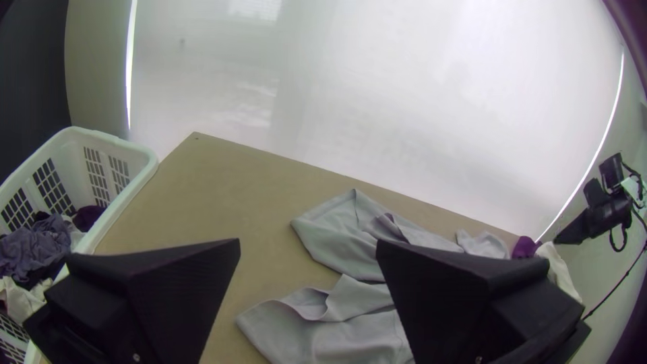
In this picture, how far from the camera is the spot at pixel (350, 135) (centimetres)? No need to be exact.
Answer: The spot at pixel (350, 135) sits about 58 centimetres away.
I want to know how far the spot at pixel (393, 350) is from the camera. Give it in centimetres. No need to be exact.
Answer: Maybe 21 centimetres.
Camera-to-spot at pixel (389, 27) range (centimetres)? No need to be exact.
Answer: It's 41 centimetres away.
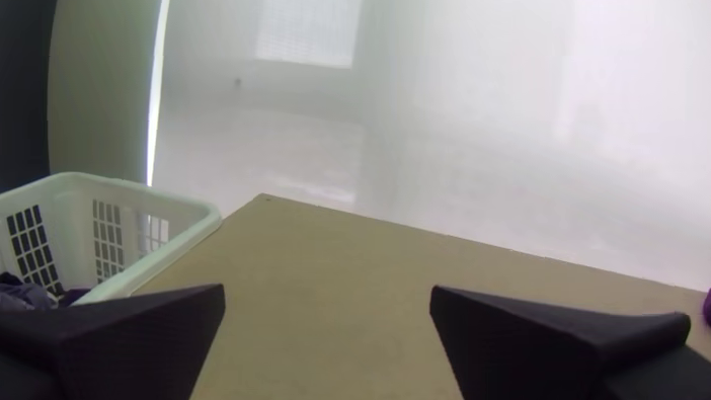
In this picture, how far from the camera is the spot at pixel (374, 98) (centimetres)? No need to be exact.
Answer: The spot at pixel (374, 98) sits about 65 centimetres away.
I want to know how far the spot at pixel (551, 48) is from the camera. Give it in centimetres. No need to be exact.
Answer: Maybe 56 centimetres.
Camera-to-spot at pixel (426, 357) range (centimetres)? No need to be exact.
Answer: It's 25 centimetres away.
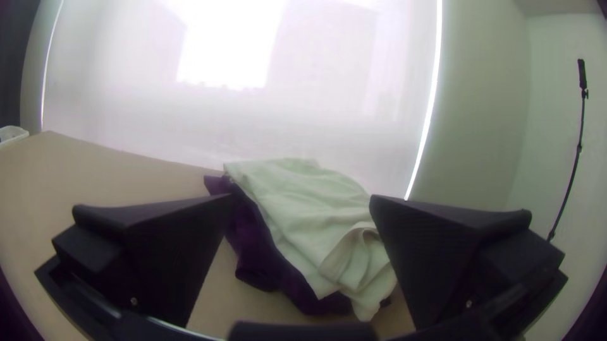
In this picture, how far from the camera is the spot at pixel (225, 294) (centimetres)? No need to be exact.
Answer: The spot at pixel (225, 294) sits about 18 centimetres away.
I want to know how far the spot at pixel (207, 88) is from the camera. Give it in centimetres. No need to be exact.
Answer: Maybe 60 centimetres.
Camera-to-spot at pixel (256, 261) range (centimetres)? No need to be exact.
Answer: It's 21 centimetres away.
